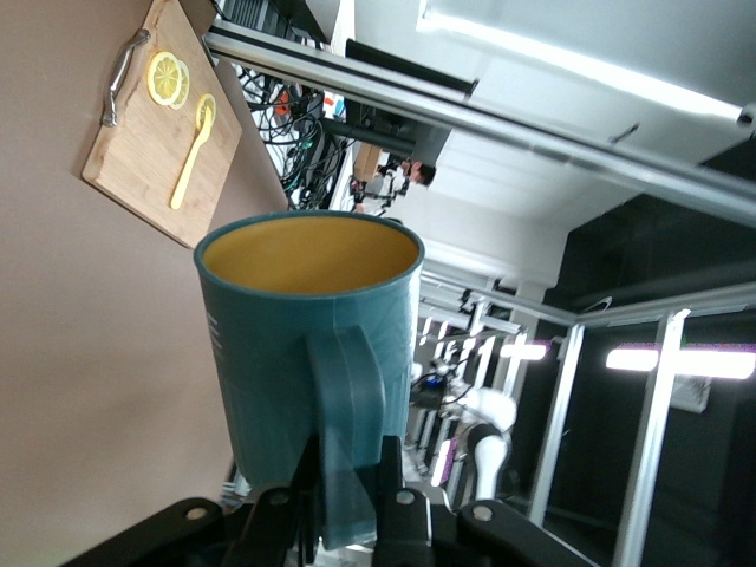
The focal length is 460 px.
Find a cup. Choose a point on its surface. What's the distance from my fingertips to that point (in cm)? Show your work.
Where the fingertips would meet: pixel (352, 461), depth ≈ 16.4 cm
Cup: pixel (308, 354), depth ≈ 13.0 cm
Ahead = object depth - fingertip depth = 13.0 - 16.4 = -3.4 cm
Right of the fingertips ≈ -1.0 cm
Down from the fingertips ≈ -4.3 cm
Distance = √(ahead² + right² + down²) = √((-3.4)² + (-1.0)² + (-4.3)²) = 5.6 cm
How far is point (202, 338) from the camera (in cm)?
100.9
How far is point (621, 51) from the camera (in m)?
2.923
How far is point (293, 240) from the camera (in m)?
0.192
